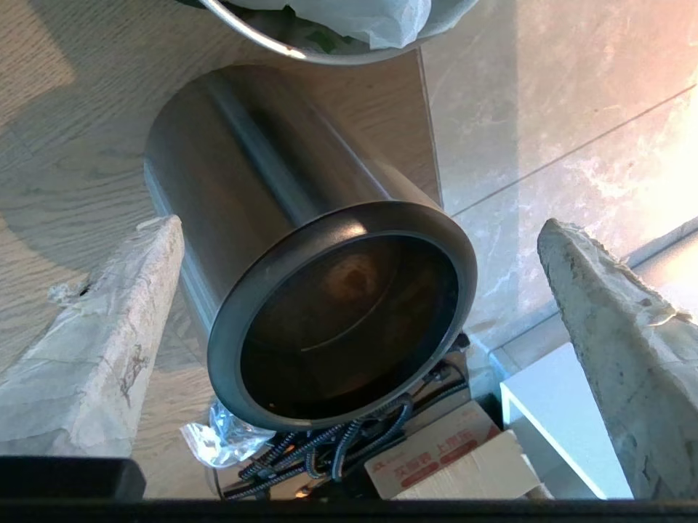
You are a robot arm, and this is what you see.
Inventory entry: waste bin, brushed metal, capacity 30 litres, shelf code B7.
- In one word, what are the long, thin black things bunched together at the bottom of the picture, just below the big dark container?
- Cables
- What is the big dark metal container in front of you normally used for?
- It is normally used for holding trash.
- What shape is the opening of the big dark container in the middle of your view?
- The opening is round.
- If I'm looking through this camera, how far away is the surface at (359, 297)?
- Depth: 39.9 centimetres.
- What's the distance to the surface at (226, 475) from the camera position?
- It's about 90.4 centimetres away.
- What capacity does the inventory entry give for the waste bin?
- 30 litres
